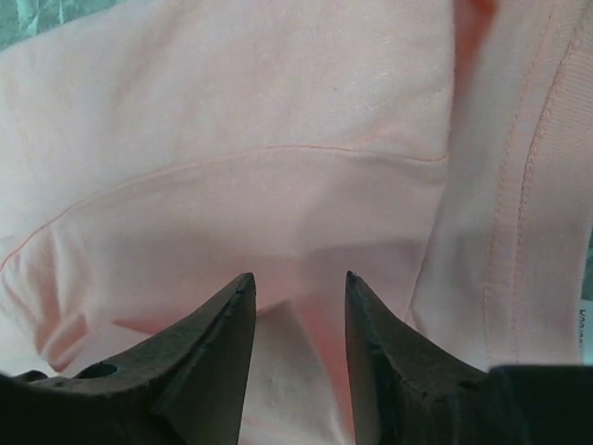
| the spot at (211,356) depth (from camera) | 9.1 cm. |
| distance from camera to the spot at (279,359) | 19.0 cm. |
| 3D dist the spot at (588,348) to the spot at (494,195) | 5.7 cm. |
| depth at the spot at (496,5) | 12.7 cm. |
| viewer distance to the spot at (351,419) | 18.0 cm. |
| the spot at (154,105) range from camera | 18.3 cm. |
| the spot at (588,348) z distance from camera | 14.4 cm. |
